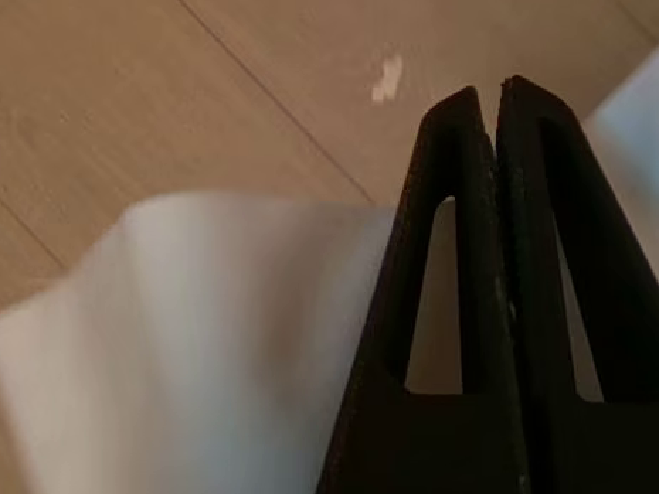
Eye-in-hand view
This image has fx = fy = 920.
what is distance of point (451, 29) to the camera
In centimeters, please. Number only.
53.6
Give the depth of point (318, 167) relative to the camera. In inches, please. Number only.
23.3
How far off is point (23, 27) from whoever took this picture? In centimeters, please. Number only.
62.4
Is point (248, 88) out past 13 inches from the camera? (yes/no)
yes
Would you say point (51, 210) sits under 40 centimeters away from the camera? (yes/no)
no
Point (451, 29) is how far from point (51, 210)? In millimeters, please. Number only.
312
